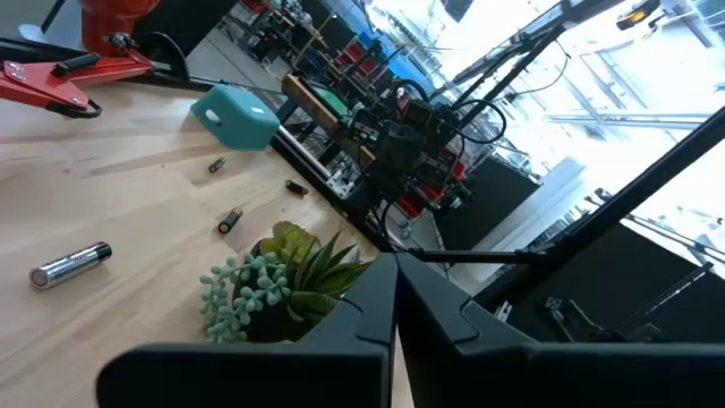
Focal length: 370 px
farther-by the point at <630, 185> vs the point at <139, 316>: 465 millimetres
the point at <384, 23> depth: 5110 millimetres
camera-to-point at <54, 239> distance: 258 millimetres
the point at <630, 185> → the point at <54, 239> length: 889 millimetres
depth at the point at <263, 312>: 300 millimetres
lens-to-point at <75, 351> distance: 216 millimetres
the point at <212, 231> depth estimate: 397 millimetres
